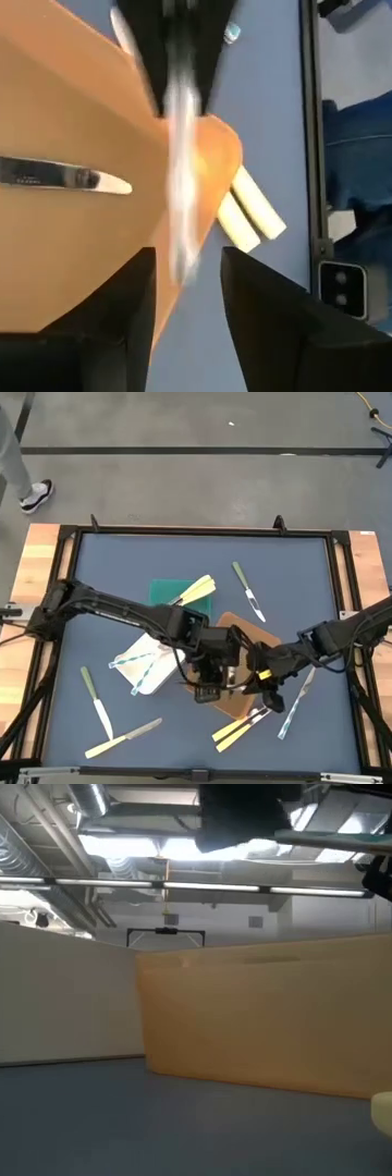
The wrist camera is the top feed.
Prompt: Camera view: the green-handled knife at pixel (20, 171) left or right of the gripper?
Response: left

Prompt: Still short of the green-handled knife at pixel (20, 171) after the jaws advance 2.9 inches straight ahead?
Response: Yep.

